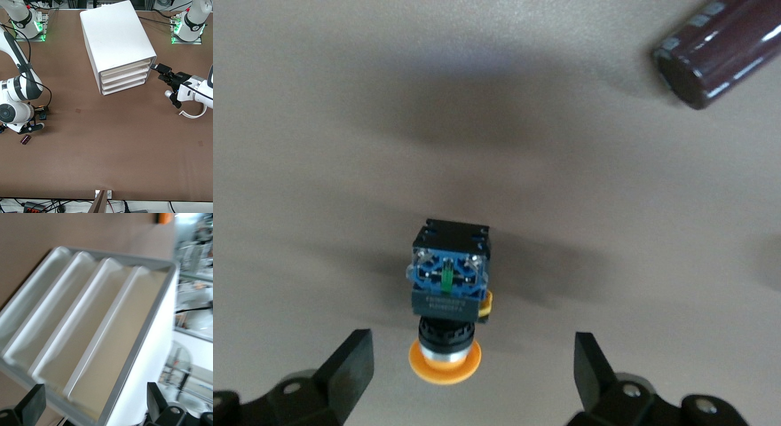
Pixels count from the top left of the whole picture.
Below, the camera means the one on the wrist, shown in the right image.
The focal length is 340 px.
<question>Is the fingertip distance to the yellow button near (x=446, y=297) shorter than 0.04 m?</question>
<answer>yep</answer>
